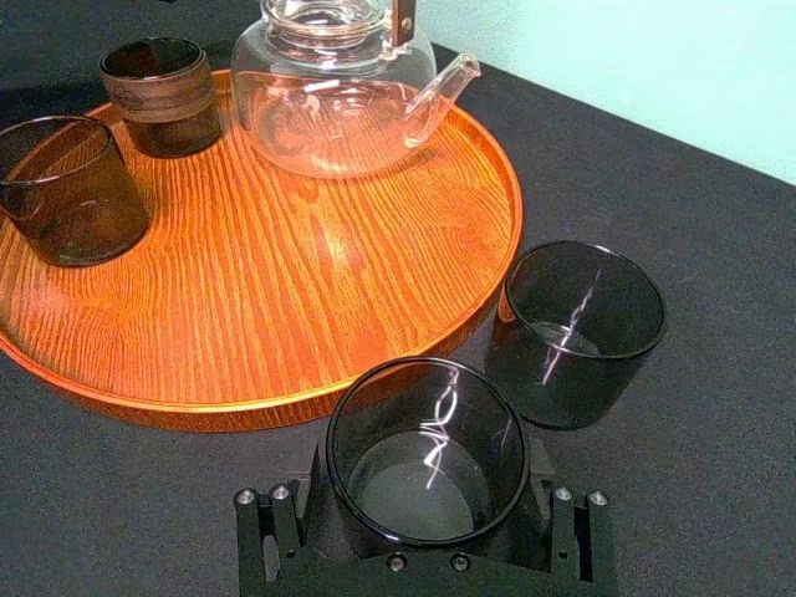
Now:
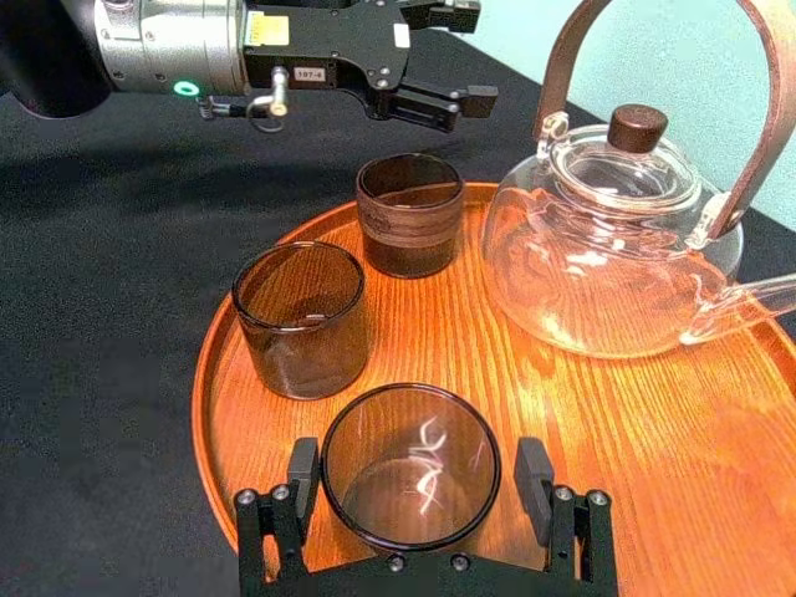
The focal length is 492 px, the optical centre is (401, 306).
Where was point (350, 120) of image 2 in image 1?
[100, 36]
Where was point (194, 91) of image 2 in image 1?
out of view
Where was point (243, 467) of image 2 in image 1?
[37, 326]
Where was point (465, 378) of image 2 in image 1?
[242, 218]
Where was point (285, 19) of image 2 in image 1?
out of view
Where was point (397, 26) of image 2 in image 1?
out of view
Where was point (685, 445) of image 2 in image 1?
[422, 221]
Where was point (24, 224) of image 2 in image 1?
out of view
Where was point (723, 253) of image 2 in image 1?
[417, 64]
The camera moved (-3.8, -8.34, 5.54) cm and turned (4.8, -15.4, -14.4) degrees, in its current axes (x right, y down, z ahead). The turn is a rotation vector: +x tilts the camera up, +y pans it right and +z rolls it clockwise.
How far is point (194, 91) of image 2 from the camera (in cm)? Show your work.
In image 1: out of view, so can't triangulate
Depth by eye ≈ 29.4 cm
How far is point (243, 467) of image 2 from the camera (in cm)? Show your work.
In image 1: (37, 326)
Lens distortion: small
Corrected for the turn = (37, 326) rotated by (-4.8, 15.4, 14.4) degrees = (211, 298)
Shift in y = 298 - 467 = -169 px
Pixels from centre = 298 - 306 = -8 px
Depth = (focal length * move down - pixels from centre * move ahead) / shift = (492 * (-8.34) - (-8) * 5.54) / (-169) = (-4103.28 - (-44.32)) / (-169) = -4058.96 / (-169) = 24.0 cm
